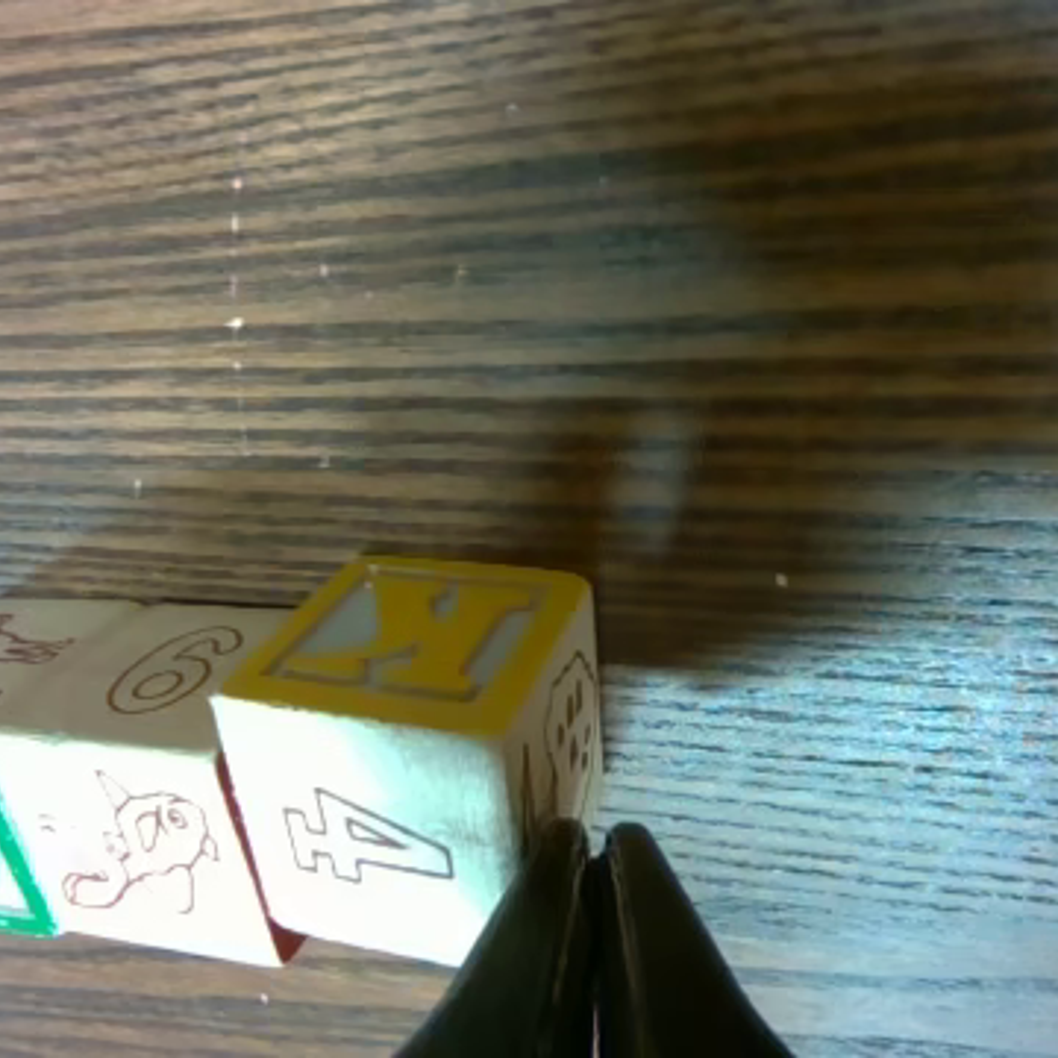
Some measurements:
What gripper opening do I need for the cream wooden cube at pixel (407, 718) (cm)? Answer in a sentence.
I'd estimate 3.9 centimetres.
